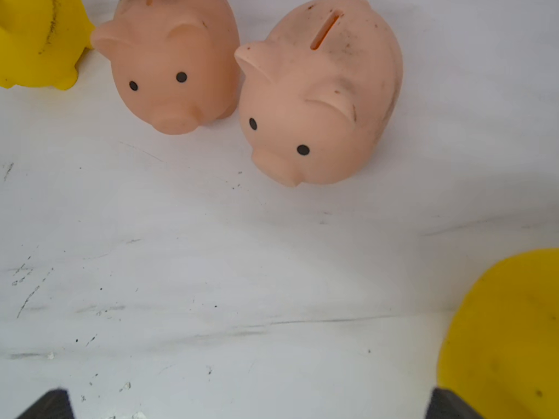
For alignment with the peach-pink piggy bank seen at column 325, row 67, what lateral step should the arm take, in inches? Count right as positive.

1.7

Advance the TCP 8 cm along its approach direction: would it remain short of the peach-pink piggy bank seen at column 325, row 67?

Yep

